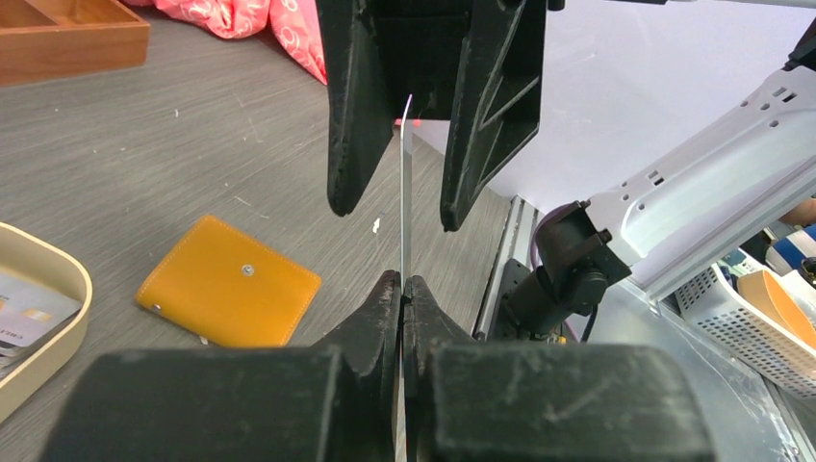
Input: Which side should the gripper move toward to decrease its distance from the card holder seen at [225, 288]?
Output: left
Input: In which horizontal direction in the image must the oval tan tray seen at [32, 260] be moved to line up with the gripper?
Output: right
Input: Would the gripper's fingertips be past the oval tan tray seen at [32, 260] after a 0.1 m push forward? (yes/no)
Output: yes
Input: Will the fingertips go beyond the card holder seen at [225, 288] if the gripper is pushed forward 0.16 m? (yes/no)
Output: yes
